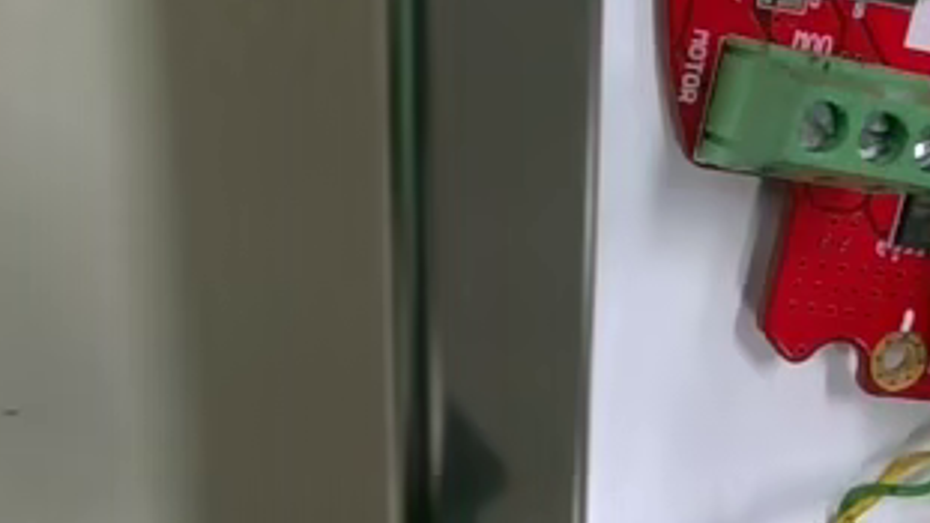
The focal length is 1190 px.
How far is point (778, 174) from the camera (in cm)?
12.5
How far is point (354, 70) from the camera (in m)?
0.107
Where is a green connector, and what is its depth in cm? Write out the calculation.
Pixel: (758, 109)
Endpoints: (829, 179), (852, 62)
Span in pixels = √((852 - 829)² + (179 - 62)²) = 119 px
Physical span ≈ 1.2 cm
Depth = focal length × physical span / span in pixels = 1190 × 1.2 / 119 = 12.0 cm
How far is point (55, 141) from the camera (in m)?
0.097
